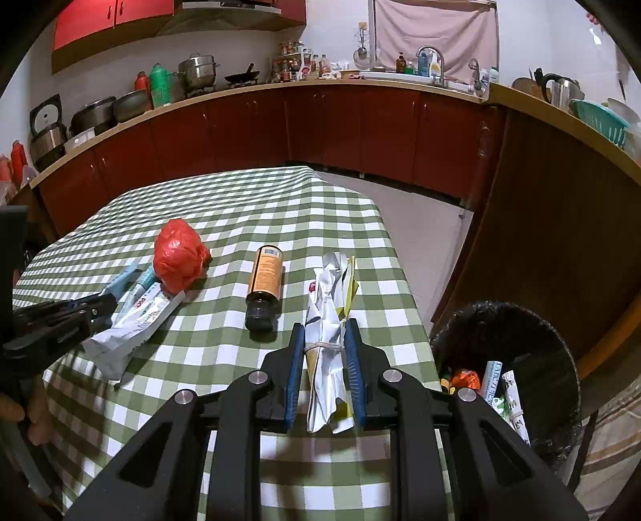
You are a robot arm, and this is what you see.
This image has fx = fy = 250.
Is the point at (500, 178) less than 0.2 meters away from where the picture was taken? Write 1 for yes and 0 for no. 0
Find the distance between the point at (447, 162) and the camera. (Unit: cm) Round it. about 134 centimeters
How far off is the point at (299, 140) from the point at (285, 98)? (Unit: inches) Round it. about 15 inches
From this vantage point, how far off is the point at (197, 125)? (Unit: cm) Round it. about 113 centimeters
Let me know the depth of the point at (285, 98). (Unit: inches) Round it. about 63 inches
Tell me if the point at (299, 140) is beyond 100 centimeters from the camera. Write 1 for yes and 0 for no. 1
